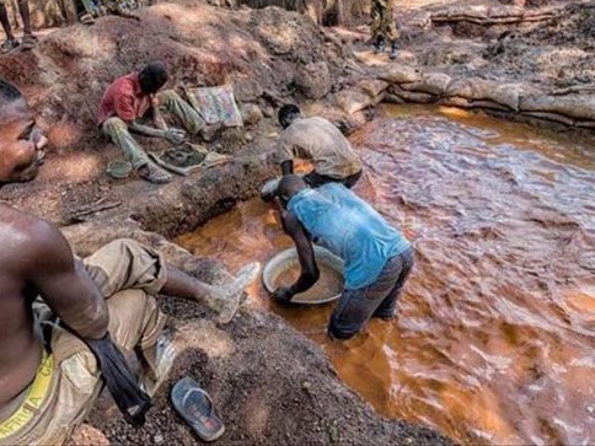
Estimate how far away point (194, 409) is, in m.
2.021
